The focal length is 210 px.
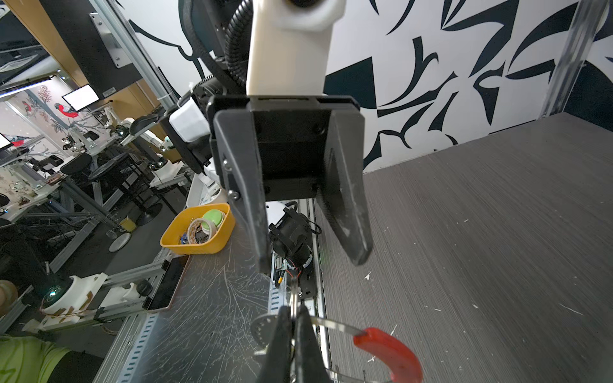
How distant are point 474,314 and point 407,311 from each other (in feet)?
0.33

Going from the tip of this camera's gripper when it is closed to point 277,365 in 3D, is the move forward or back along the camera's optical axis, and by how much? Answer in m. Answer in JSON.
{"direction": "back", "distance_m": 0.030}

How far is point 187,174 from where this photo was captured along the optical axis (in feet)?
3.79

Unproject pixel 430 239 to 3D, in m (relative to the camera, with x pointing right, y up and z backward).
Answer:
(0.303, -0.096, -0.471)

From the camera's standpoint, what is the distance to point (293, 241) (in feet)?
1.47

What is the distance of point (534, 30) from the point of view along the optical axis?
1.729 ft

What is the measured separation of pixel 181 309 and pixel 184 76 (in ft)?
1.93

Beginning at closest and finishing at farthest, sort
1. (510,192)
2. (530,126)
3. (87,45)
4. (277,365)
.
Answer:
(277,365) < (510,192) < (87,45) < (530,126)

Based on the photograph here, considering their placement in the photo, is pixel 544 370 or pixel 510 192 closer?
pixel 544 370

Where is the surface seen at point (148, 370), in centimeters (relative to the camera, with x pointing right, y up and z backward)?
(-32.4, -37.6, -48.7)

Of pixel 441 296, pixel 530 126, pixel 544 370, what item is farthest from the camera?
pixel 530 126

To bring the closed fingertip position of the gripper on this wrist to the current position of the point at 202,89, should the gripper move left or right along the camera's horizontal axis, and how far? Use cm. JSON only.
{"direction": "left", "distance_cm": 9.9}

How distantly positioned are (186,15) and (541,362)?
57.0 cm

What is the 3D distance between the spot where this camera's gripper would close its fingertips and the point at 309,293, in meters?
0.42

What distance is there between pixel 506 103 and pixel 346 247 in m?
0.84

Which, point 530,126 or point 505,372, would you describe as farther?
point 530,126

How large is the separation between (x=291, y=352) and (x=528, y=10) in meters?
0.83

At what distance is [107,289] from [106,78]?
0.64 meters

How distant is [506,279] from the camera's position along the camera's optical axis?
376 mm

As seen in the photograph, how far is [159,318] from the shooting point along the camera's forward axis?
579mm

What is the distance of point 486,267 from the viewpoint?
1.303 ft

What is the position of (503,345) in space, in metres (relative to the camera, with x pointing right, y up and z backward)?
(0.318, -0.213, -0.322)

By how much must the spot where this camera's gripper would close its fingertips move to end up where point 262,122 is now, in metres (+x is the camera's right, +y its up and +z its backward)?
(-0.016, 0.089, -0.030)

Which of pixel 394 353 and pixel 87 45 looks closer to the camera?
pixel 394 353

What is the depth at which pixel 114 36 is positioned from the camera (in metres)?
0.51

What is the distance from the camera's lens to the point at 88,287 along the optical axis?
70.6 cm

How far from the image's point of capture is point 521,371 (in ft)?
0.98
